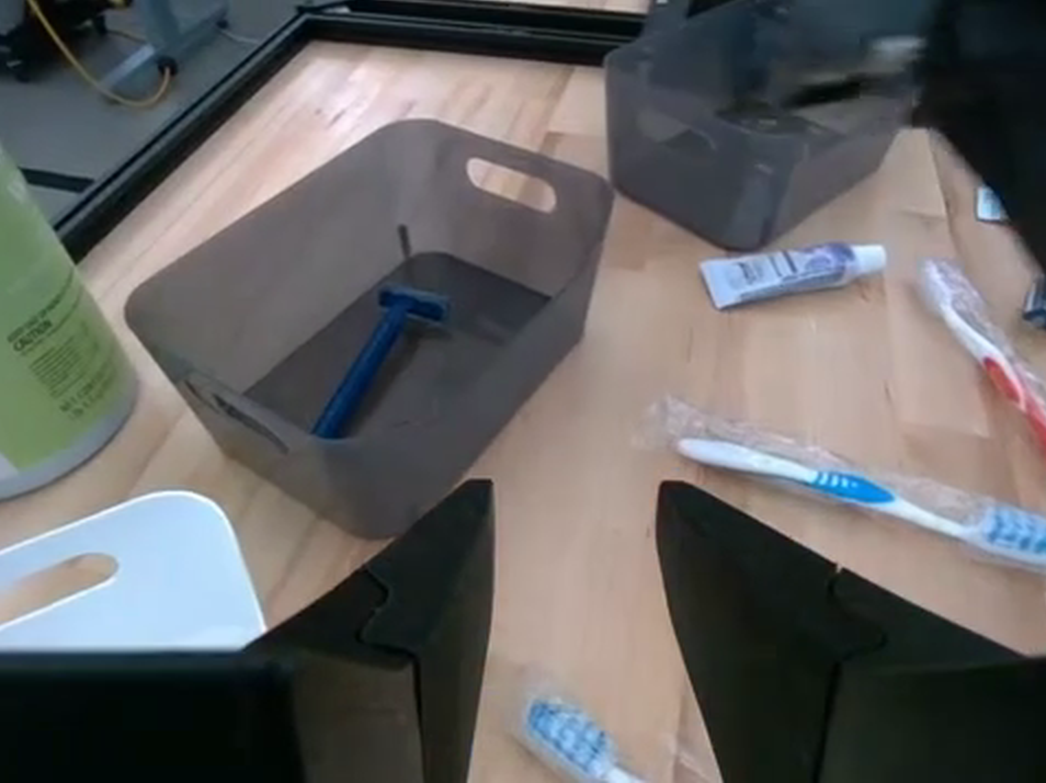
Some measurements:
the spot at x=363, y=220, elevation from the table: 4.2 cm
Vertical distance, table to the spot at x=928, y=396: 0.0 cm
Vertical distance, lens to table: 27.0 cm
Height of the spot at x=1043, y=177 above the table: 15.8 cm
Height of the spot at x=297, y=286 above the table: 3.5 cm
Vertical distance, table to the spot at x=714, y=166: 5.1 cm
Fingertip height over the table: 17.5 cm
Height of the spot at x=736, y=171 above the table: 5.4 cm
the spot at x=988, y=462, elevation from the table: 0.0 cm
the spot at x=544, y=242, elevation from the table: 3.4 cm
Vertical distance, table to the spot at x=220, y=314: 4.8 cm
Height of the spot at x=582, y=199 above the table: 6.9 cm
